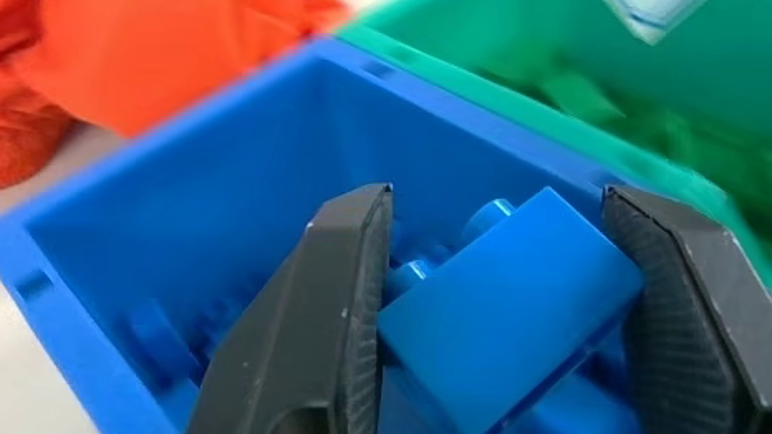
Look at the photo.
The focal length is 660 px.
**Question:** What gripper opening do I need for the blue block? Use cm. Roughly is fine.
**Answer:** 2 centimeters

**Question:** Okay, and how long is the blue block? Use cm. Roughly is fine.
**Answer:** 3 centimeters

